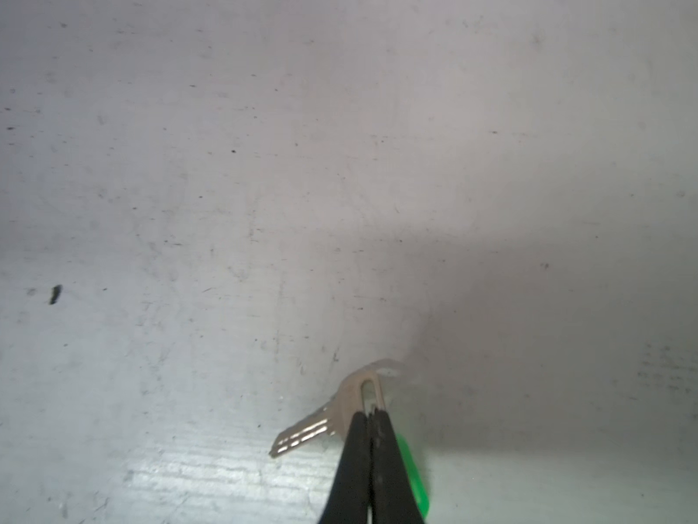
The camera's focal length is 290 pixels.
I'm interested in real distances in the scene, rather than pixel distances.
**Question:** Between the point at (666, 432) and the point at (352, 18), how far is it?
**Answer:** about 23.1 centimetres

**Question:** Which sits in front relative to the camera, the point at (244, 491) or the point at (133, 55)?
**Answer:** the point at (244, 491)

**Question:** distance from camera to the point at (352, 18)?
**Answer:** about 14.5 centimetres

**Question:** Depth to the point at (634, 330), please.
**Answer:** about 12.4 centimetres

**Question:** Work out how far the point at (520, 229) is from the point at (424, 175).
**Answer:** about 5.0 centimetres

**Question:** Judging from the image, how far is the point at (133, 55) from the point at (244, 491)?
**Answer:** about 19.5 centimetres

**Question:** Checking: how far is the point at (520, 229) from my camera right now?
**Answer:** about 13.1 centimetres

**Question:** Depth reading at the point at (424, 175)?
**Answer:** about 13.6 centimetres

